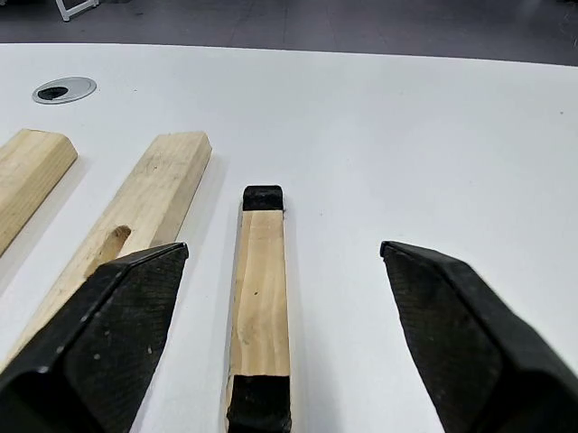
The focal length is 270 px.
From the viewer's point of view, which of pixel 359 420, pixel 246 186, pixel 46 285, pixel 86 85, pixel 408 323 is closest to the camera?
pixel 408 323

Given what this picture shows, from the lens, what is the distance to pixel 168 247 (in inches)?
3.68

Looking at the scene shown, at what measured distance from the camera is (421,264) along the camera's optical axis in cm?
7.3

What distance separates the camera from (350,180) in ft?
0.654

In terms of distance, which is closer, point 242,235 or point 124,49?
point 242,235

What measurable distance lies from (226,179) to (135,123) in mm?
113

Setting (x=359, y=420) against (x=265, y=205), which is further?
(x=265, y=205)

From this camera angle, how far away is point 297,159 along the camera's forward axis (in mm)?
214

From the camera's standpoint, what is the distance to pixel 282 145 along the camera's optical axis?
0.736ft

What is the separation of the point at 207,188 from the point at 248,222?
0.052 meters

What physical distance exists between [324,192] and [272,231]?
5.8 cm

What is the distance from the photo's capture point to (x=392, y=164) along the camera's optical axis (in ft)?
0.694

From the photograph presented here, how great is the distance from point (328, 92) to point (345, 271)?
21.0 centimetres

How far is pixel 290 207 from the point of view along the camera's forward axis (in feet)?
0.597

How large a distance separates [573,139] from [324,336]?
0.292 m

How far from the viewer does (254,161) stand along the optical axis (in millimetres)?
211

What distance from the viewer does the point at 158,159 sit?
0.578 feet

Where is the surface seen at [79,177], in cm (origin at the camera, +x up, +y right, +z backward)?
(3.9, -14.6, -19.3)

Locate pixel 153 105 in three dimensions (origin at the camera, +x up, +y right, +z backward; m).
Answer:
(0.120, -0.125, -0.258)

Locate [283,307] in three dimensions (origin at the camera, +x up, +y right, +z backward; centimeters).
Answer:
(-3.4, -0.2, -12.6)

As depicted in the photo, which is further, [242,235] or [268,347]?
[242,235]

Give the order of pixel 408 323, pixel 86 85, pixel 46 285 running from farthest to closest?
pixel 86 85 > pixel 46 285 > pixel 408 323

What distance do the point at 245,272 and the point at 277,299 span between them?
0.022m
